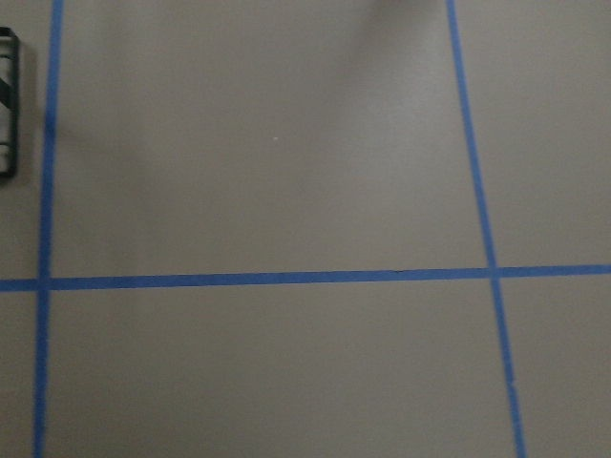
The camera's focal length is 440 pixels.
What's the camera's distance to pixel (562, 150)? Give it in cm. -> Pixel (562, 150) has a depth from the camera of 49.1 cm.
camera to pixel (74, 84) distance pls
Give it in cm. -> The depth of pixel (74, 84) is 39.6 cm.
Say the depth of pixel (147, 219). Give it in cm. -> The distance between the lens and pixel (147, 219) is 38.7 cm.
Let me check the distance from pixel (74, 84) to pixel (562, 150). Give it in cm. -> Measured in 3D, the distance from pixel (74, 84) to pixel (562, 150) is 50.3 cm.
